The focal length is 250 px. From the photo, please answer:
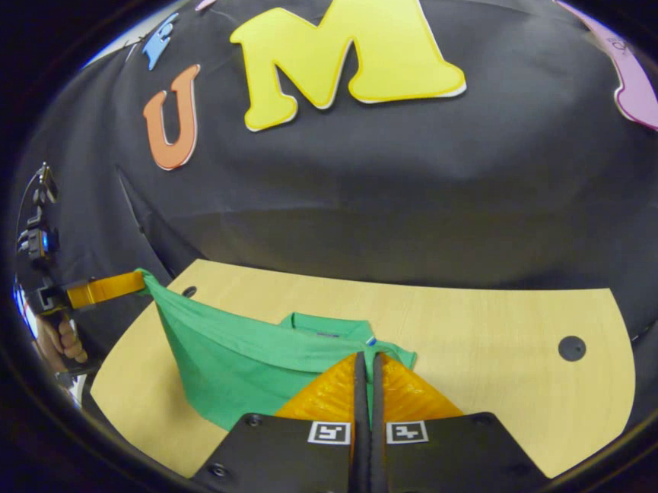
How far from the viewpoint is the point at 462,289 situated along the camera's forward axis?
0.40 metres

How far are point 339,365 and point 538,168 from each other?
0.33 m

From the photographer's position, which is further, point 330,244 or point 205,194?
point 205,194

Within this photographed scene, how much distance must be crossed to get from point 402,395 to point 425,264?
0.34 meters

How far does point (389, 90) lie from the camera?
240 millimetres

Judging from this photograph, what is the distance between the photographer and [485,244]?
31.9cm

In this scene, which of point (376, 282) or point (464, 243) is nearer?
point (464, 243)

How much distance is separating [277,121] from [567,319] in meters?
0.61

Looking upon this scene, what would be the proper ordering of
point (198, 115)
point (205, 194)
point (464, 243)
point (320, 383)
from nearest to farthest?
point (320, 383) < point (464, 243) < point (198, 115) < point (205, 194)

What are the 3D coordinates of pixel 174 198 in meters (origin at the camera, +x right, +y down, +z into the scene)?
(-0.444, -0.152, 0.578)

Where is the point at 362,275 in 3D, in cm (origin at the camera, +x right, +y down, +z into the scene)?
(6.6, 6.5, 47.8)

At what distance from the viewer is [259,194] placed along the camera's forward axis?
44.2cm

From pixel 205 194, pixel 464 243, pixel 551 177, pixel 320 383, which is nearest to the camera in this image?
pixel 320 383

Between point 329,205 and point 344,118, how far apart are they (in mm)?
161

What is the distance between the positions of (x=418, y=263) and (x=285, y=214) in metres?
0.26

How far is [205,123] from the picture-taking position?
39.2cm

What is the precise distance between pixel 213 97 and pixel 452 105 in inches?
16.65

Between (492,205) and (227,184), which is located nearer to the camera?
(492,205)

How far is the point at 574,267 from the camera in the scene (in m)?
0.25

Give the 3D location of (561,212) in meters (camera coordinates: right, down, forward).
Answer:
(0.320, -0.058, 0.220)

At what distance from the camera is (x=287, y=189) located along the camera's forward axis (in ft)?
1.34

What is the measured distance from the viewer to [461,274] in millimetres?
378

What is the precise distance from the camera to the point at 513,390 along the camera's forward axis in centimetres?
19.3
